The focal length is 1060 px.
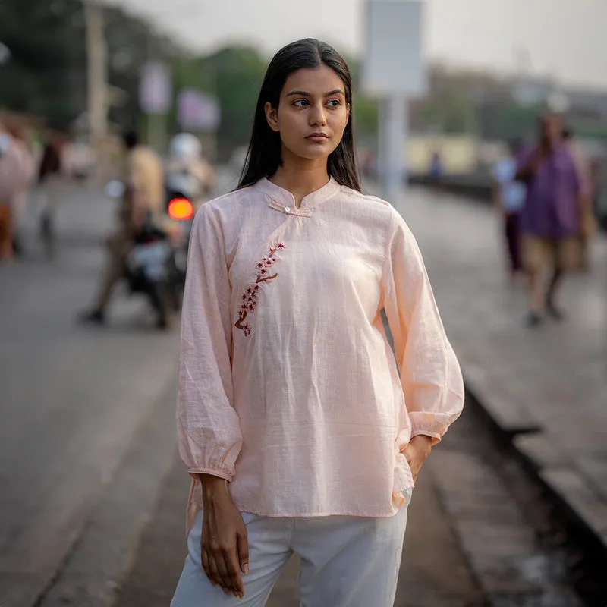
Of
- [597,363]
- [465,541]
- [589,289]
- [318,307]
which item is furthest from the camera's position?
[589,289]

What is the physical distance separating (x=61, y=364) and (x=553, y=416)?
3.71m

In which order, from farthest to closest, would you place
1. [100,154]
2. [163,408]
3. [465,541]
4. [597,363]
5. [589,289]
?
[100,154] > [589,289] > [597,363] > [163,408] > [465,541]

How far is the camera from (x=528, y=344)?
9133mm

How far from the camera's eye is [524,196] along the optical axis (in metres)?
10.4

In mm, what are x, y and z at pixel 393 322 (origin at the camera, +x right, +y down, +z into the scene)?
(200, 41, 2357)

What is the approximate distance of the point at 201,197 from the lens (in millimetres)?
12766

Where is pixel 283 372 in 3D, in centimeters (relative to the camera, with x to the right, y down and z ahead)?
(-4, 14, 212)

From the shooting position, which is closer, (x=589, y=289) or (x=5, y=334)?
(x=5, y=334)

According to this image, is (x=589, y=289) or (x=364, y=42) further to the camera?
(x=589, y=289)

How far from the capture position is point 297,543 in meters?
2.19

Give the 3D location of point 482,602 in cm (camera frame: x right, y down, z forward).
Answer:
(67, 111, 394)

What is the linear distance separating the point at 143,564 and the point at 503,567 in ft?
4.78

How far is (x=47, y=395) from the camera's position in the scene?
704 cm

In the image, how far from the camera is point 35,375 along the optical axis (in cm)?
765

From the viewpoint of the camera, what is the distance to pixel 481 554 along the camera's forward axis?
14.5 feet

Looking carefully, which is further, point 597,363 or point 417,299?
point 597,363

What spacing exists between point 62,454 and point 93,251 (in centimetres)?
1189

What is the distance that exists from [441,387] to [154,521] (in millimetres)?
2884

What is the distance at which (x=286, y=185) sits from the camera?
2.25 metres

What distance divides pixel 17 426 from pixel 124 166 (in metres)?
4.57

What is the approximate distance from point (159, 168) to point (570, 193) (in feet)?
13.5

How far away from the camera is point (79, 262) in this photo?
1545cm
